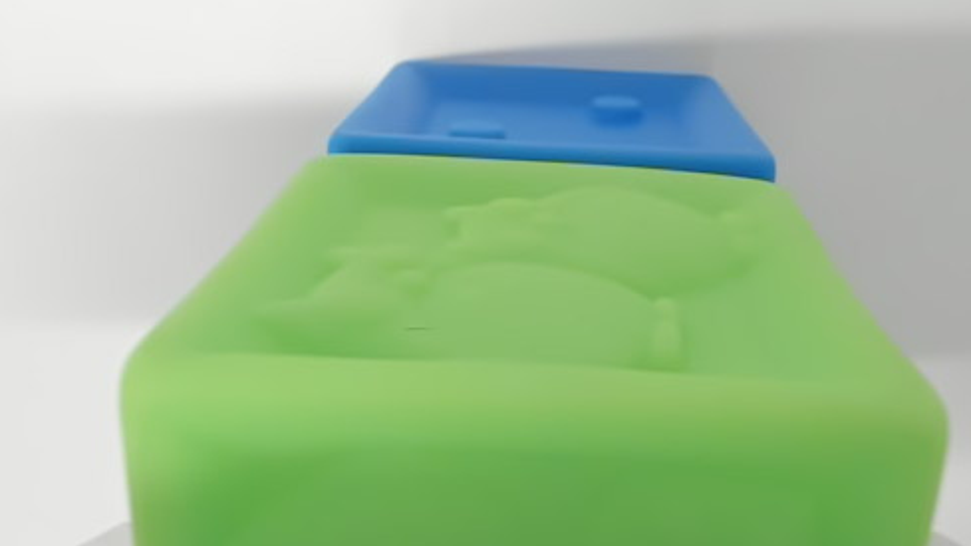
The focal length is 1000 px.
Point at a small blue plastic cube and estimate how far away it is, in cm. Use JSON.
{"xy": [539, 114], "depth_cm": 14.7}
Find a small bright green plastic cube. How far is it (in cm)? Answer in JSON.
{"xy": [485, 417], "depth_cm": 7.2}
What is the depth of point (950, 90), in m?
0.168
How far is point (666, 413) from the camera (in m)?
0.073
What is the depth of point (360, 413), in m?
0.072
